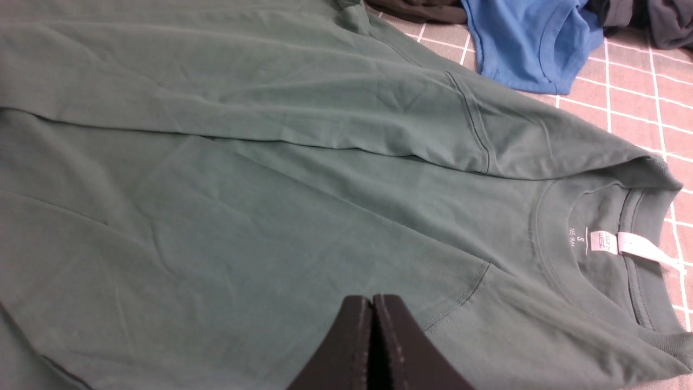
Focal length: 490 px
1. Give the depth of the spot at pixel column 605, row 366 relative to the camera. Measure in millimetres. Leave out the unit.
320
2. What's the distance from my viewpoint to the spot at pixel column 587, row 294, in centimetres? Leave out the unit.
35.2
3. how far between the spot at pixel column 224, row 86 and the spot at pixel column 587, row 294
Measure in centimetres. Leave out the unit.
34.0
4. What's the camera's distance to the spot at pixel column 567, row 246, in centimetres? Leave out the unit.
37.7
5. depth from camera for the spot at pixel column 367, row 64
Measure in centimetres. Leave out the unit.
47.1
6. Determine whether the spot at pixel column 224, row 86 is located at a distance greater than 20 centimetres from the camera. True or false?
true
